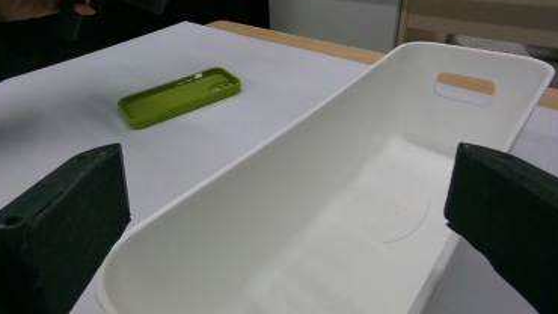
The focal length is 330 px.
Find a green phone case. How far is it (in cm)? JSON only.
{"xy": [153, 106], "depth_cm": 42.0}
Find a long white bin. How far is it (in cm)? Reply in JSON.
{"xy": [308, 233], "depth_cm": 23.3}
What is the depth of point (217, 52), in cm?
56.7
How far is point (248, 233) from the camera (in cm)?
18.8
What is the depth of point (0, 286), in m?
0.054
